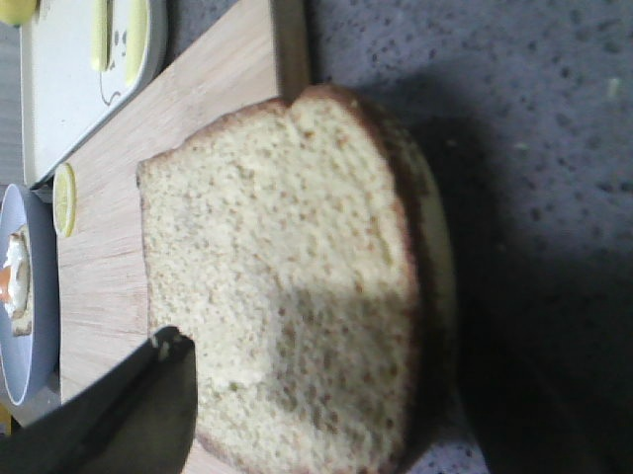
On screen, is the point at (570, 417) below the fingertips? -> yes
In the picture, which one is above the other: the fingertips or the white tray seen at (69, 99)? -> the white tray seen at (69, 99)
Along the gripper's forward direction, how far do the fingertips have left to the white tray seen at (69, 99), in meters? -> 0.349m
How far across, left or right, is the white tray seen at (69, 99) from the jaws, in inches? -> left: 8.8in
